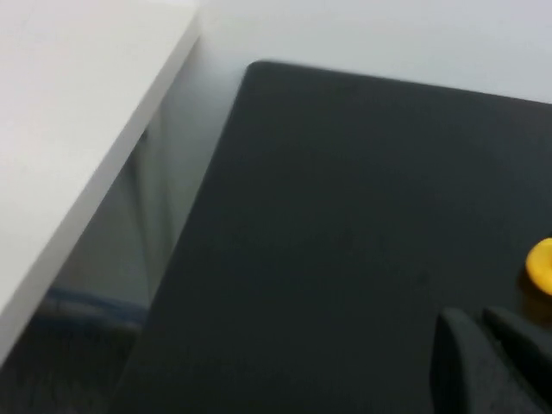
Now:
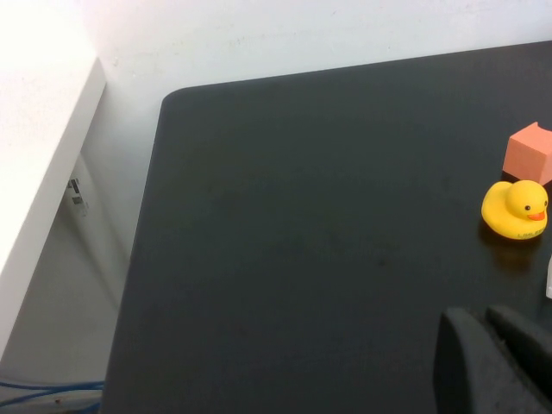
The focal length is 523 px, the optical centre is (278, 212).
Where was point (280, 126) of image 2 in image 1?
[354, 124]
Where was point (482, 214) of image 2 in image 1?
[526, 263]
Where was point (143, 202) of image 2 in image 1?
[213, 159]
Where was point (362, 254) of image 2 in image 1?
[405, 267]
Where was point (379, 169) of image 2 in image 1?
[438, 192]
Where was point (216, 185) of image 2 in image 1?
[282, 163]
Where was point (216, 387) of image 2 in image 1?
[247, 346]
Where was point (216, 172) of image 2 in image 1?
[286, 151]
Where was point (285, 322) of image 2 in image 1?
[320, 307]
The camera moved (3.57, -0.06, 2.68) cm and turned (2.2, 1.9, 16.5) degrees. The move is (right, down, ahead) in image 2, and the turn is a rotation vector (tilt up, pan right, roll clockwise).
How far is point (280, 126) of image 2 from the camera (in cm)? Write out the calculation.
In image 1: (354, 124)
Lens distortion: small
Corrected for the turn = (354, 124) rotated by (-2.2, -1.9, -16.5) degrees = (311, 129)
Parallax in x = 311 - 280 = 31 px
Pixels from centre = 311 - 278 = 33 px
Depth = (focal length · move right - pixels from centre · move ahead) / parallax = (523 · 3.57 - 33 · 2.68) / 31 = (1867.11 - 88.44) / 31 = 1778.67 / 31 = 57.4 cm
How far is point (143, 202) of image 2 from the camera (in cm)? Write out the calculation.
In image 1: (213, 159)
Lens distortion: small
Corrected for the turn = (213, 159) rotated by (-2.2, -1.9, -16.5) degrees = (186, 202)
Parallax in x = 186 - 143 = 43 px
Pixels from centre = 186 - 278 = -92 px
Depth = (focal length · move right - pixels from centre · move ahead) / parallax = (523 · 3.57 - (-92) · 2.68) / 43 = (1867.11 - (-246.56)) / 43 = 2113.67 / 43 = 49.2 cm
